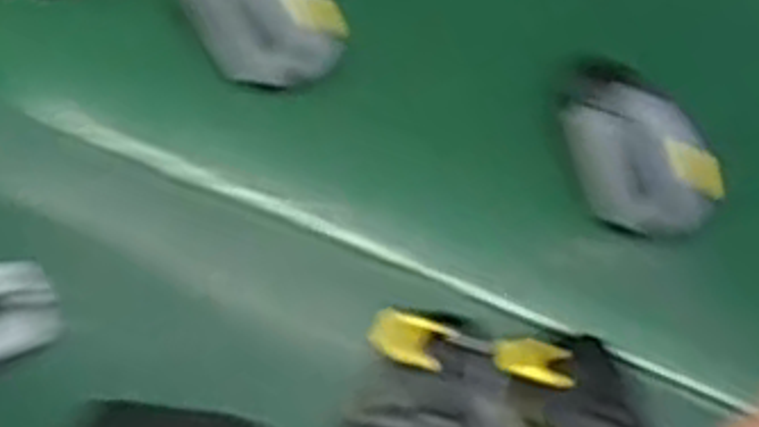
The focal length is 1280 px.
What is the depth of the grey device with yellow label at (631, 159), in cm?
76.6
